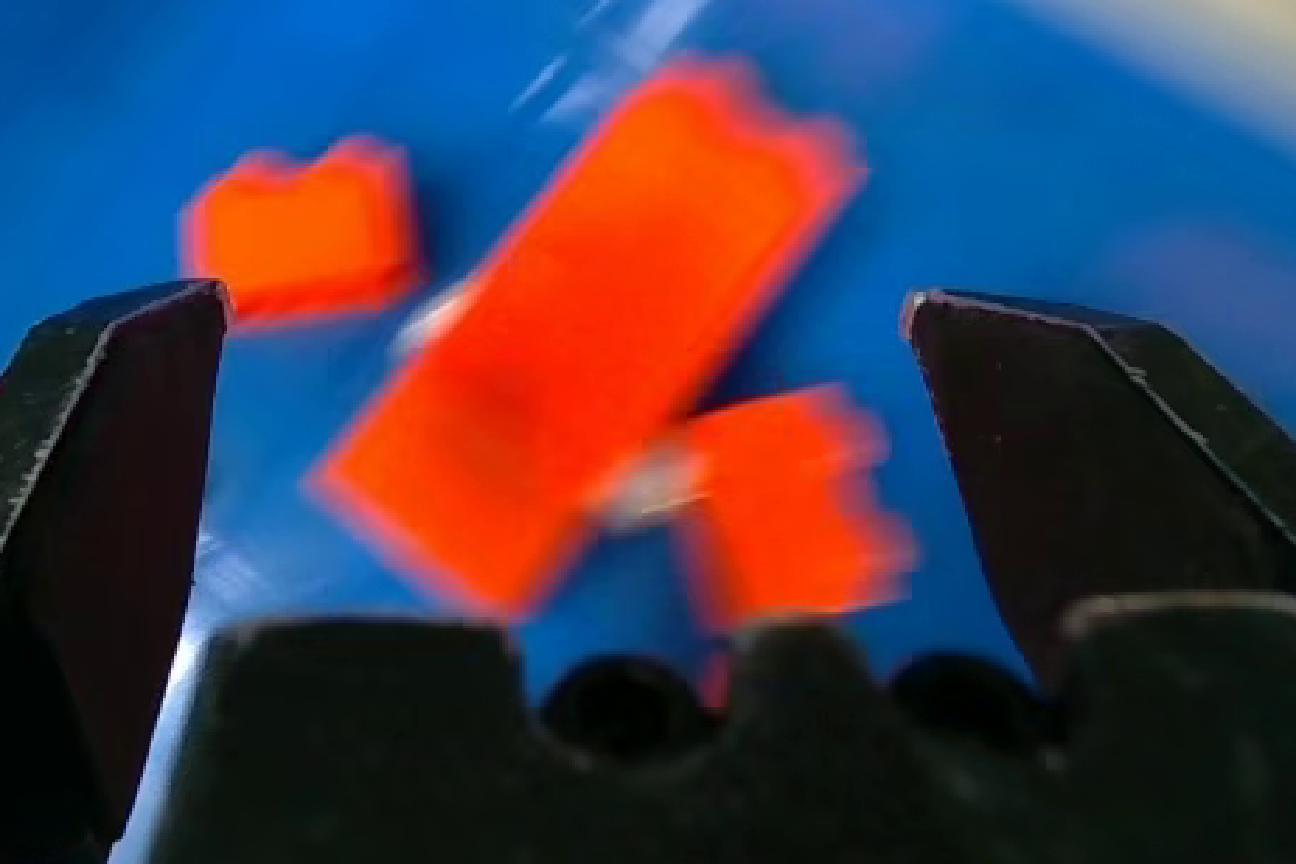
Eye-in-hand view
Q1. I'm wondering whether the small orange block at (312,239) is less wide than 10 mm.
A1. no

